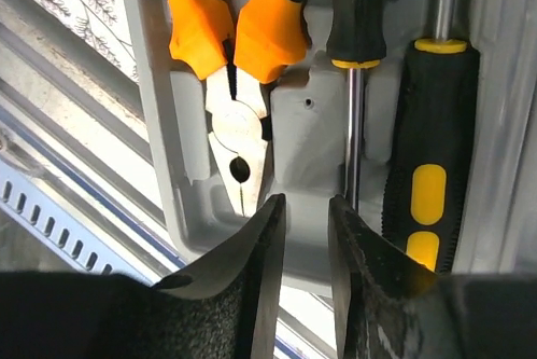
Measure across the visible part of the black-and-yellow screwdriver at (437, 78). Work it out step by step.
Real size ≈ 2.1 cm
Edges: (403, 73), (477, 84)
Apparent size = √((477 − 403)² + (84 − 73)²) = 75 px
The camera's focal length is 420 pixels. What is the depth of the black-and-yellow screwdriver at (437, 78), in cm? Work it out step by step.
Distance = focal length × real size ÷ apparent size = 420 × 2.1 ÷ 75 = 11.8 cm
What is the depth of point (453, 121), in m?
0.120
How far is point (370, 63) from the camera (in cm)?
11.9
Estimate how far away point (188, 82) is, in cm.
15.1
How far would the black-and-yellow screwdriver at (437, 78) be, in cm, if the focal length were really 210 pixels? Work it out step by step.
Distance = focal length × real size ÷ apparent size = 210 × 2.1 ÷ 75 = 5.9 cm
